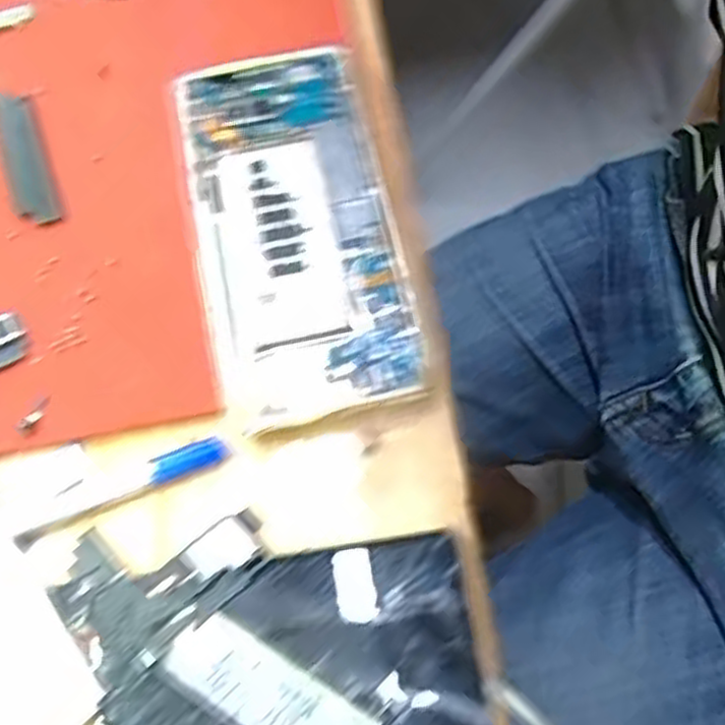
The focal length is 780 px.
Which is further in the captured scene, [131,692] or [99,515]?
[99,515]

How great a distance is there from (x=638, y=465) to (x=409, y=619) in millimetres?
232

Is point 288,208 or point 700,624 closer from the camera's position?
point 288,208

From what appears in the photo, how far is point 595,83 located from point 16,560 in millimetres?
1194

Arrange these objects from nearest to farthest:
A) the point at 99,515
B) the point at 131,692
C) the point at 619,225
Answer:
1. the point at 131,692
2. the point at 99,515
3. the point at 619,225

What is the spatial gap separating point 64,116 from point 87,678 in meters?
0.228

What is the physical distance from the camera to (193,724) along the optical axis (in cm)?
24.5

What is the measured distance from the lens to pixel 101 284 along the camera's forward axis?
1.000 ft

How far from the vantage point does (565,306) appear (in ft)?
1.597

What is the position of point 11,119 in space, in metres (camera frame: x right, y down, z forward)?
(-0.148, -0.102, 0.335)

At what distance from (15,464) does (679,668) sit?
0.334 meters

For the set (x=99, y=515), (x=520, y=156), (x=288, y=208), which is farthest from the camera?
(x=520, y=156)

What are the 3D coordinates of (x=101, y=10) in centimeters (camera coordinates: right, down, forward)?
(-11.6, -15.6, 35.4)

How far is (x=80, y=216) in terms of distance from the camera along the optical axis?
317 millimetres

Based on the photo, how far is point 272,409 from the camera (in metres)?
0.276

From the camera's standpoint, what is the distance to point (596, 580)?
1.469 feet

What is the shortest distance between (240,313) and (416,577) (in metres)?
0.113

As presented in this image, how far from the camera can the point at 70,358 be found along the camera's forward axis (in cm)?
29.4

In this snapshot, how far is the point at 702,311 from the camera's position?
42.8cm

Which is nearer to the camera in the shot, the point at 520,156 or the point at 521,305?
the point at 521,305

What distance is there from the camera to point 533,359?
1.669 feet

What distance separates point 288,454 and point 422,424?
0.050 metres

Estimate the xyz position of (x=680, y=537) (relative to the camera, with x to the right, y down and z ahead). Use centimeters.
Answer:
(17.0, 9.4, 41.3)
